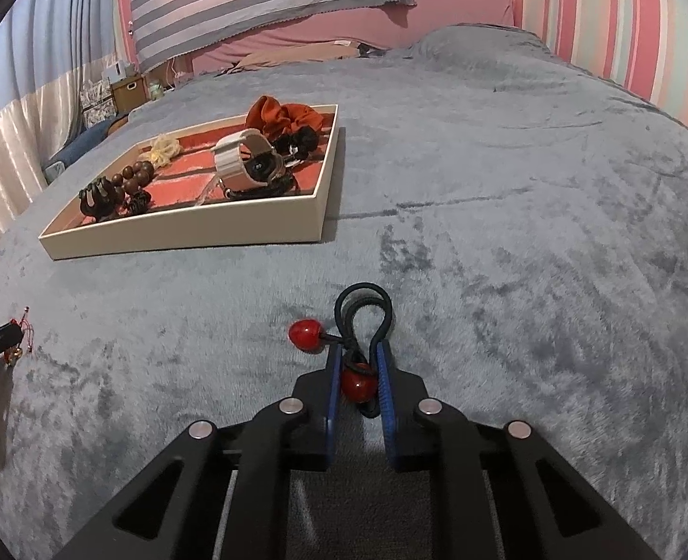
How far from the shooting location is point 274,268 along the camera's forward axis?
17.7 centimetres

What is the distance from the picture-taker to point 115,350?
0.439ft

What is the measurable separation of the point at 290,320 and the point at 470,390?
3.71 inches

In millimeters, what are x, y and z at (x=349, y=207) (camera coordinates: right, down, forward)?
(4, -55, 219)

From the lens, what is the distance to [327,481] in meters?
0.095

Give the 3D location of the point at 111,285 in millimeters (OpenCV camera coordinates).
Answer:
(-177, 5, 172)

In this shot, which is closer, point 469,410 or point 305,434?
point 305,434

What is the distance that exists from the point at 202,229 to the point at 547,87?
625 millimetres

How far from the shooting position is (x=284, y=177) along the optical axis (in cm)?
23.5

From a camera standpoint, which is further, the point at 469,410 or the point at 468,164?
the point at 468,164

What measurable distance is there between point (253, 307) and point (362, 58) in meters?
1.334

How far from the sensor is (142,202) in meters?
0.239

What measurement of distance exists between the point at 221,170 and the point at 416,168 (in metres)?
0.176

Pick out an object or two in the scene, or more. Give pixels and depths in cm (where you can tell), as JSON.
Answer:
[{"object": "blanket", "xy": [521, 270], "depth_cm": 15.7}, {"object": "hair tie", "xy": [362, 308]}]

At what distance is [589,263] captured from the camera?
15.1 cm

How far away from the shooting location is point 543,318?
131mm

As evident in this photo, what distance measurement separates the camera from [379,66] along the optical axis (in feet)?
2.791

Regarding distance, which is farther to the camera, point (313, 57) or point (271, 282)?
point (313, 57)
